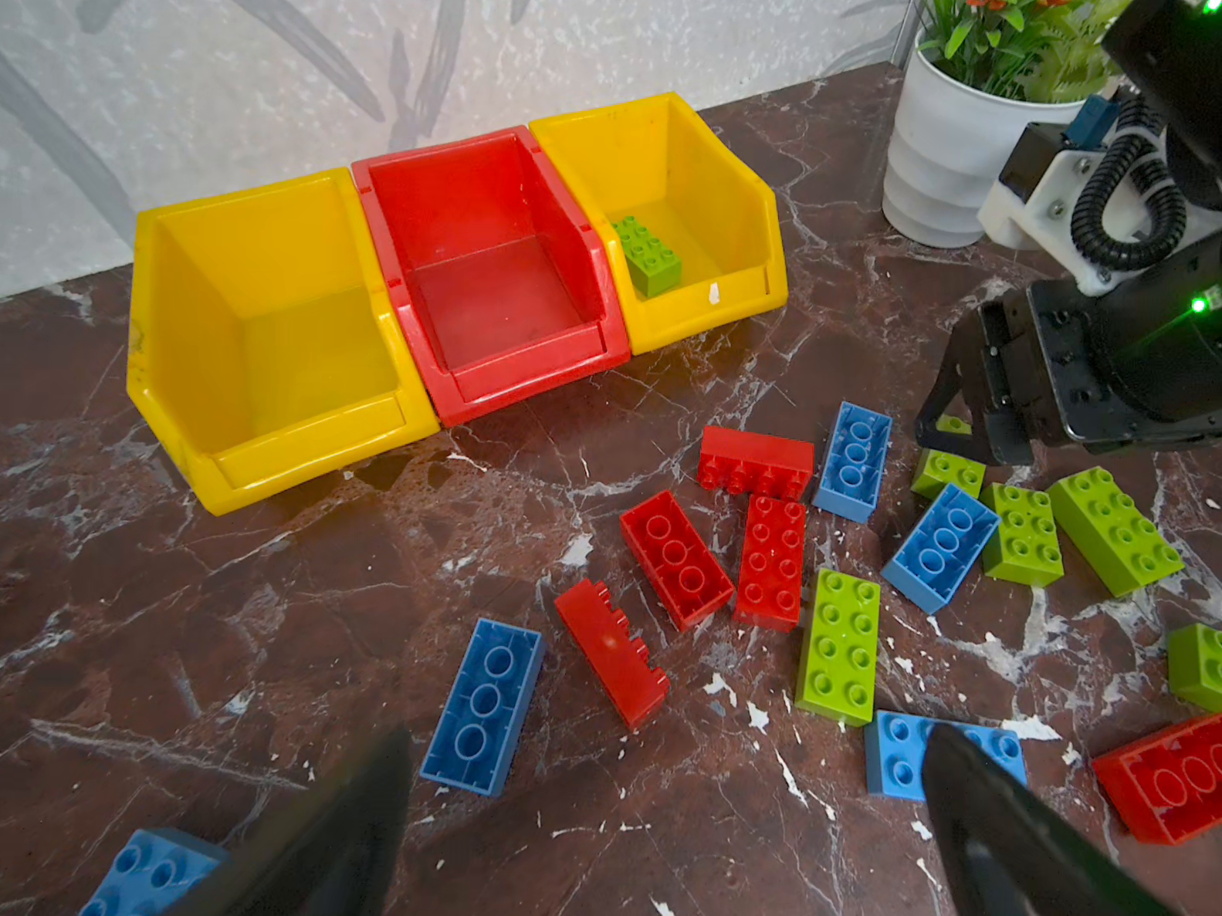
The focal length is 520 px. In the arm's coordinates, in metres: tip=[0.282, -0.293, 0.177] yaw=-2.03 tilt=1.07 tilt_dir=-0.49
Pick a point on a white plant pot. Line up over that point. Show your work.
White plant pot: at (958, 130)
Where the gripper would land: (645, 805)
Gap right in the picture ≈ 0.210 m
Gap up in the picture ≈ 0.367 m
Picture right, in the arm's axes = (cos(yaw), sin(yaw)) = (cos(-2.03), sin(-2.03)) = (-0.443, -0.896)
Picture up, in the arm's axes = (-sin(yaw), cos(yaw)) = (0.896, -0.443)
Move = gap right · picture right + gap up · picture up = 0.210 · (-0.443, -0.896) + 0.367 · (0.896, -0.443) = (0.236, -0.351) m
Target = tip + move = (0.282, -0.293) + (0.236, -0.351) = (0.518, -0.644) m
Length of the move = √(0.236² + (-0.351)²) = 0.423 m
Lined up before the move (within 0.02 m)? 0.423 ≥ 0.02, so no
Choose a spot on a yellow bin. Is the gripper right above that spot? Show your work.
Yellow bin: at (274, 383)
Where the gripper would land: (645, 805)
Gap right in the picture ≈ -0.249 m
Gap up in the picture ≈ 0.222 m
Picture right, in the arm's axes = (cos(yaw), sin(yaw)) = (cos(-2.03), sin(-2.03)) = (-0.443, -0.896)
Picture up, in the arm's axes = (-sin(yaw), cos(yaw)) = (0.896, -0.443)
Move = gap right · picture right + gap up · picture up = -0.249 · (-0.443, -0.896) + 0.222 · (0.896, -0.443) = (0.309, 0.125) m
Target = tip + move = (0.282, -0.293) + (0.309, 0.125) = (0.591, -0.168) m
Length of the move = √(0.309² + 0.125²) = 0.333 m
Lined up (within 0.02 m)? 0.333 ≥ 0.02, so no
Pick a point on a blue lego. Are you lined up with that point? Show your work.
Blue lego: at (469, 757)
Where the gripper would land: (645, 805)
Gap right in the picture ≈ -0.076 m
Gap up in the picture ≈ 0.015 m
Picture right, in the arm's axes = (cos(yaw), sin(yaw)) = (cos(-2.03), sin(-2.03)) = (-0.443, -0.896)
Picture up, in the arm's axes = (-sin(yaw), cos(yaw)) = (0.896, -0.443)
Move = gap right · picture right + gap up · picture up = -0.076 · (-0.443, -0.896) + 0.015 · (0.896, -0.443) = (0.047, 0.061) m
Target = tip + move = (0.282, -0.293) + (0.047, 0.061) = (0.329, -0.232) m
Length of the move = √(0.047² + 0.061²) = 0.077 m
Lined up (within 0.02 m)? 0.077 ≥ 0.02, so no
